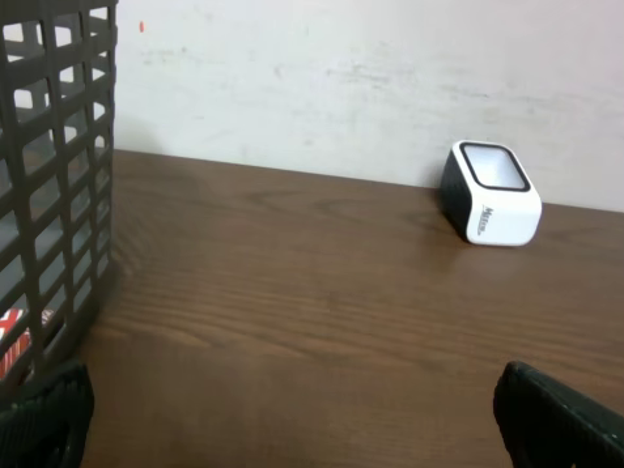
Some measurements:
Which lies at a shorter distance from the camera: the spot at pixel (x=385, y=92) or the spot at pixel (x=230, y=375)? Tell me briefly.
Going with the spot at pixel (x=230, y=375).
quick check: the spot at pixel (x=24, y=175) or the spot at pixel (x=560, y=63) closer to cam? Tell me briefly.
I'd say the spot at pixel (x=24, y=175).
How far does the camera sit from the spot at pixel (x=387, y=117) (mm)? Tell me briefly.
Somewhere near 572 mm.
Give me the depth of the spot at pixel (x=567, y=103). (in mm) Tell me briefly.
The camera is 574 mm from the spot at pixel (x=567, y=103).
